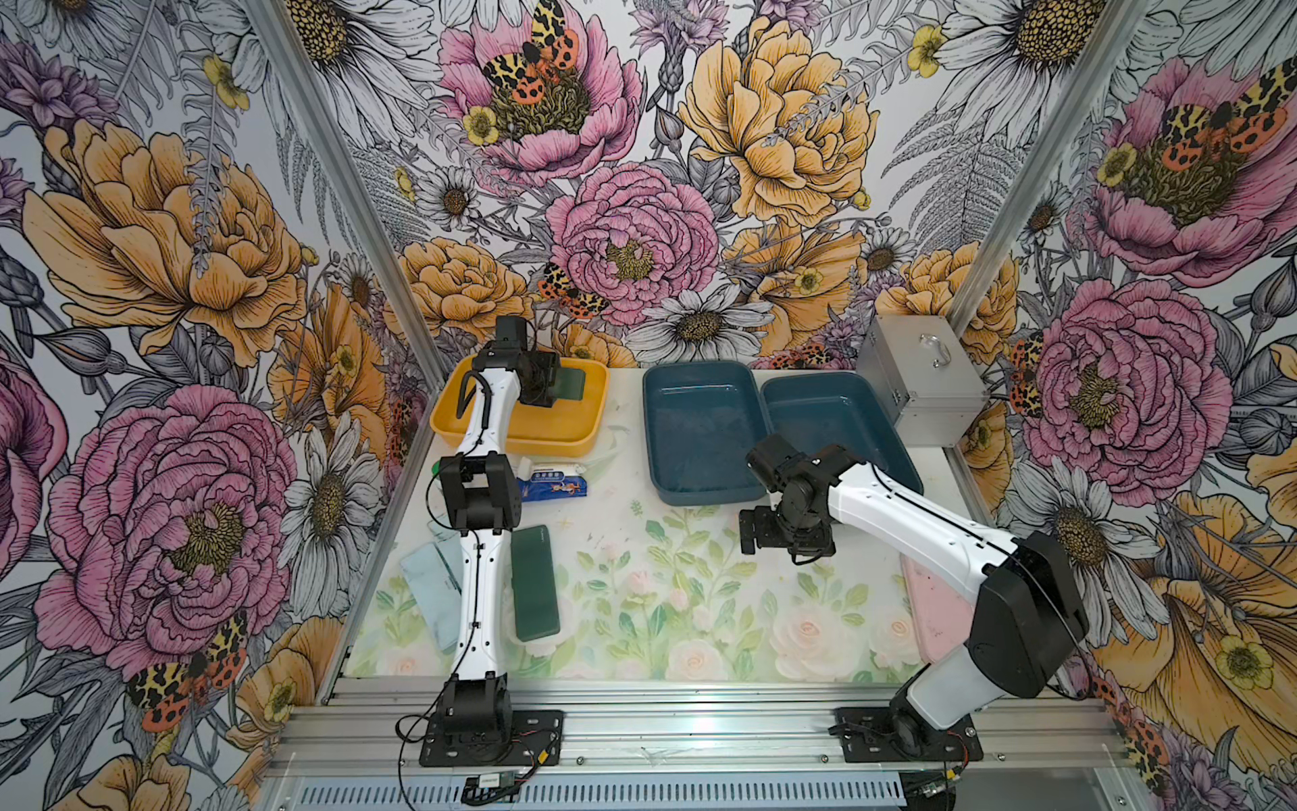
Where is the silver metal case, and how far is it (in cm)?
(916, 365), 104.7 cm
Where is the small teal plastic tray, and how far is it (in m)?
(681, 397), 1.176 m
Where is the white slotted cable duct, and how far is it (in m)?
(537, 793), 0.718 m
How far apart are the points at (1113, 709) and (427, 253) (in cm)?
140.7
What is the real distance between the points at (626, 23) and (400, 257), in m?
0.610
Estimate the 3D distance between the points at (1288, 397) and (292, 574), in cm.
129.0
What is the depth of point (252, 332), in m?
0.703
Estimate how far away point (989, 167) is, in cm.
91.0
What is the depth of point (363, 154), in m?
0.882
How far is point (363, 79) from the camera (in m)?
0.801
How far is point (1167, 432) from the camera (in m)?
0.684
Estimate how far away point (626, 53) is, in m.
0.775
